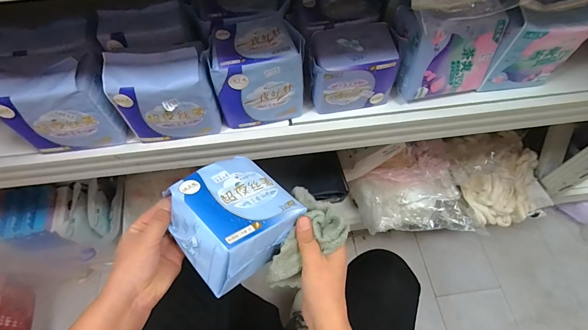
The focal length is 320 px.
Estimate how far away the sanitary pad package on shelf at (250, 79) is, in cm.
47.0
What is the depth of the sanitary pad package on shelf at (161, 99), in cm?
44.1
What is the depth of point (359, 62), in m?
0.443
